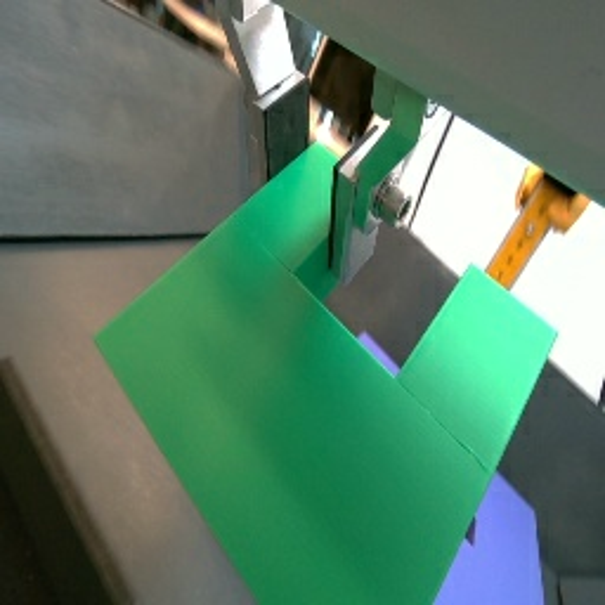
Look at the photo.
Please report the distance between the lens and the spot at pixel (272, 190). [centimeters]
14
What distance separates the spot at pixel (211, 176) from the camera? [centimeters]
54
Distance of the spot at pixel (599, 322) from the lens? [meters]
1.17
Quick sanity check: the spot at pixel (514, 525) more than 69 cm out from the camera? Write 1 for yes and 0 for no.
0
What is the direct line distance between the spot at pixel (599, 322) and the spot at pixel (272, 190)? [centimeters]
143
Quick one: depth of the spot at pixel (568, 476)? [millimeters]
433
